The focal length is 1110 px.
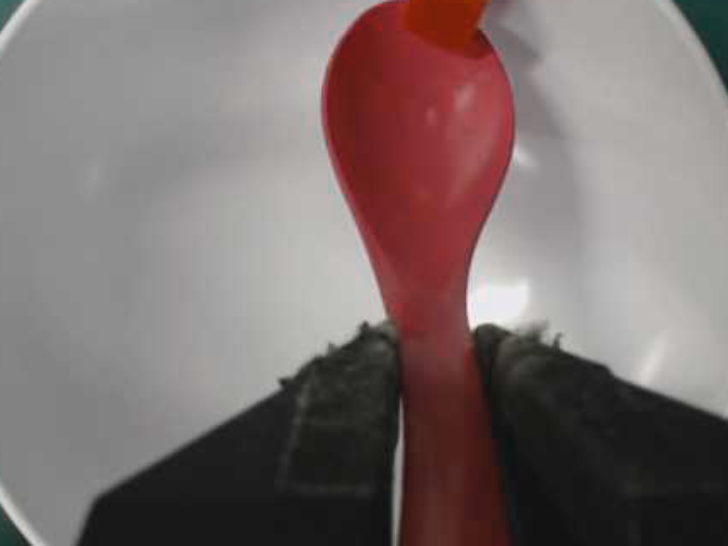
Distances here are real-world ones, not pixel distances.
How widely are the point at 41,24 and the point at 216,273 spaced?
73mm

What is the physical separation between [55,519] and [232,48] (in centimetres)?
11.1

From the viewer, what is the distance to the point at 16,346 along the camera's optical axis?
225 millimetres

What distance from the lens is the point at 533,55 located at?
9.54 inches

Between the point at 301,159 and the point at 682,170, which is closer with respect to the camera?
the point at 682,170

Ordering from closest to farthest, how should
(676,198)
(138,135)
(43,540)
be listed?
1. (43,540)
2. (676,198)
3. (138,135)

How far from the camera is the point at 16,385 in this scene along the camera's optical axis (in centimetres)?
22.2

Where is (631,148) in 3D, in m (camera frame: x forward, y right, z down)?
(0.236, 0.057, -0.026)

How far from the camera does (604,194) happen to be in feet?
0.800

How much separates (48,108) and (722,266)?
0.456 ft

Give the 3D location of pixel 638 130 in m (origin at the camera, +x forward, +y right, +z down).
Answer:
(0.234, 0.057, -0.030)

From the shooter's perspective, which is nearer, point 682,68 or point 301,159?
point 682,68

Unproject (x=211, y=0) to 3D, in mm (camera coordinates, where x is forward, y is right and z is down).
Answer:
(241, -33, -59)

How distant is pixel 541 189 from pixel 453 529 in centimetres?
13.1

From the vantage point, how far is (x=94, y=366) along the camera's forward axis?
242 millimetres

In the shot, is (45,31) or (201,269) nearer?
(45,31)

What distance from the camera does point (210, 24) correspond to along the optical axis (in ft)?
0.807

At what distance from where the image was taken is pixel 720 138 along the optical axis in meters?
0.217

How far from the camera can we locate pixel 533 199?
0.843ft

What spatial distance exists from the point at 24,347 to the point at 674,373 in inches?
5.16

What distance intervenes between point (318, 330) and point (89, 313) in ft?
0.179

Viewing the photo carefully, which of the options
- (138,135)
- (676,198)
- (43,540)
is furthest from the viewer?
(138,135)

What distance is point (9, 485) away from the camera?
20.9 centimetres
